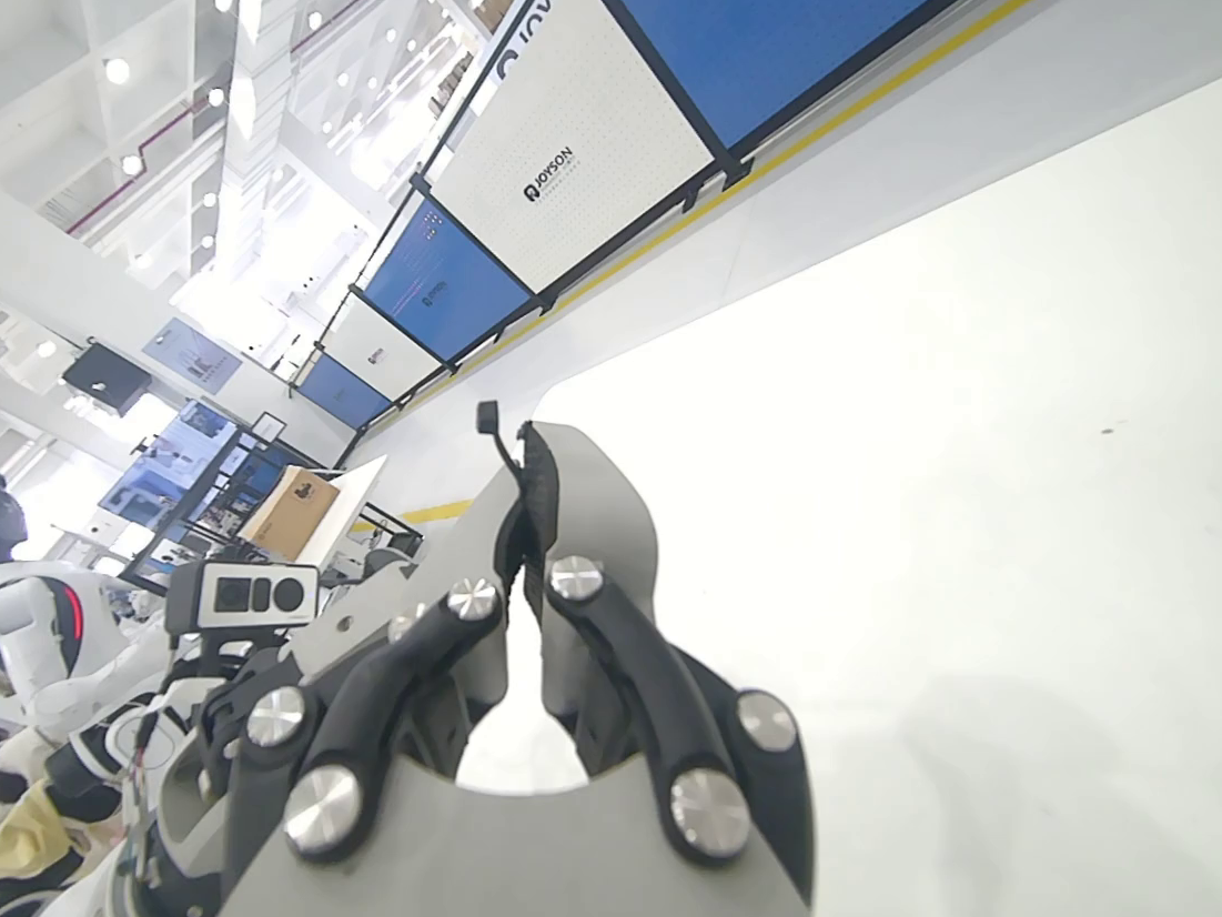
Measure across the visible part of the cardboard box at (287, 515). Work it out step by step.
Physical span: about 29.7 cm
Edge pixels: (264, 550), (314, 475)
Apparent span = sqrt((314 - 264)^2 + (550 - 475)^2) = 90 px
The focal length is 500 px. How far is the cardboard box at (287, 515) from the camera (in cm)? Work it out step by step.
Depth = focal length * physical span / apparent span = 500 * 29.7 / 90 = 165.0 cm
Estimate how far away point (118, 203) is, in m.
4.113
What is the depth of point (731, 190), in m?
2.277
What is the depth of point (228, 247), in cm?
496.4
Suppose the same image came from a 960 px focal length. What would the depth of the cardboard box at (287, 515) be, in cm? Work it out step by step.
Depth = focal length * physical span / apparent span = 960 * 29.7 / 90 = 316.8 cm
